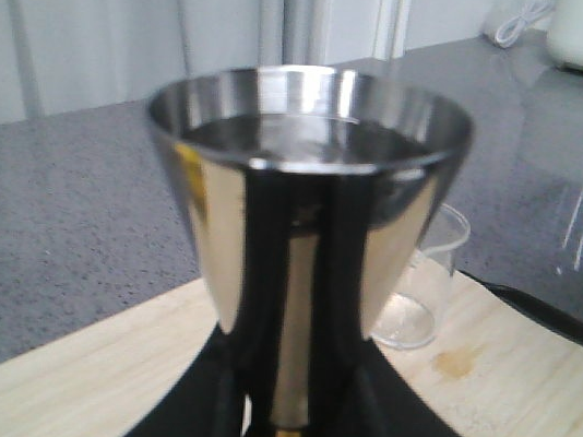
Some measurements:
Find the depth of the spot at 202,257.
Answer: 7.8 centimetres
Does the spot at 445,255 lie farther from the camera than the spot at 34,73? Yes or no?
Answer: No
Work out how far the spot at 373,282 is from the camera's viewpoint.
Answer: 7.5 centimetres
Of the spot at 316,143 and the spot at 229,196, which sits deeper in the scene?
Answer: The spot at 316,143
